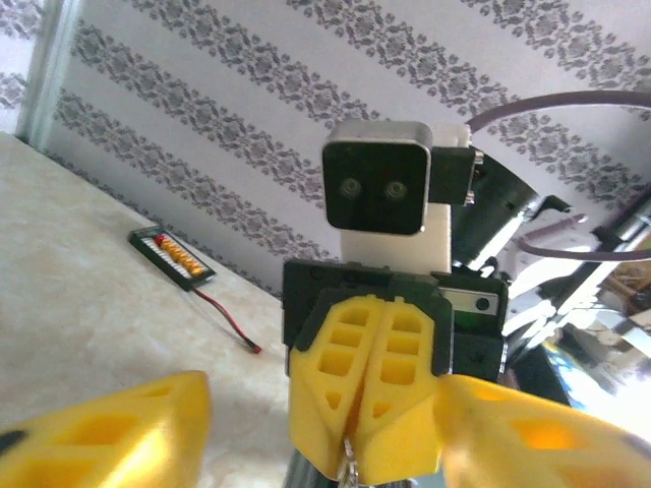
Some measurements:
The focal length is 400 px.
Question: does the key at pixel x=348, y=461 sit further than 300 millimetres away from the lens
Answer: no

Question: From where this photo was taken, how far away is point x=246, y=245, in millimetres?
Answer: Around 809 millimetres.

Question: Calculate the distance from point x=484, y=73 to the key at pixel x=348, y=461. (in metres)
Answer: Around 0.670 metres, point to point.

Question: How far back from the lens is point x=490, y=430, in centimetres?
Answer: Somewhere near 6.6 centimetres.

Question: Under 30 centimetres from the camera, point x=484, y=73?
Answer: no

